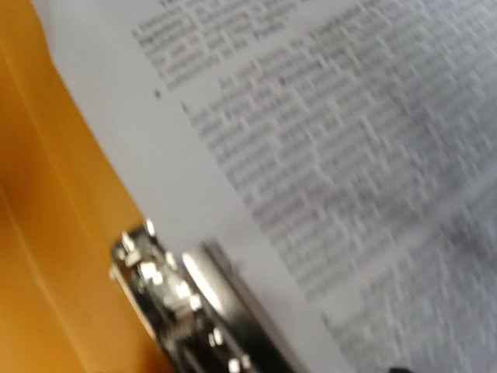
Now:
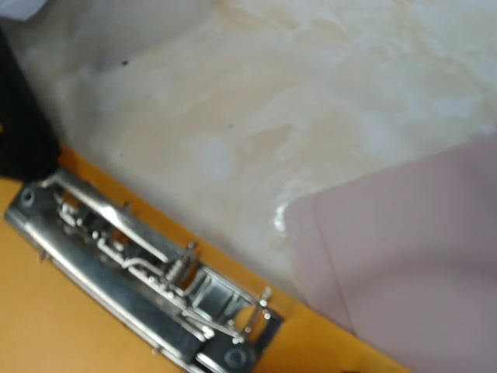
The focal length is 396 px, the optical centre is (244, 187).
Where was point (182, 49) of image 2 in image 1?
out of view
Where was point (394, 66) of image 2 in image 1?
out of view
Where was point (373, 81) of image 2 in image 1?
out of view
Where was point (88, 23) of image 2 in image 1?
out of view
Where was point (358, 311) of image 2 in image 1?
out of view
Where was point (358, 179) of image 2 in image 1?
out of view
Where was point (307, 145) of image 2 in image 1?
out of view
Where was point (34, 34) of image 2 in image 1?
out of view
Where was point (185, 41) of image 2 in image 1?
out of view
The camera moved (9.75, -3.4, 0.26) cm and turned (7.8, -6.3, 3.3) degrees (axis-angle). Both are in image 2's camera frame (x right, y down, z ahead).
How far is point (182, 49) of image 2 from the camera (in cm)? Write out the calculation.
Same point in image 1: out of view, so can't triangulate
Estimated depth ≈ 13.7 cm
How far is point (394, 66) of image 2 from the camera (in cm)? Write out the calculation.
Same point in image 1: out of view, so can't triangulate
Estimated depth ≈ 12.5 cm
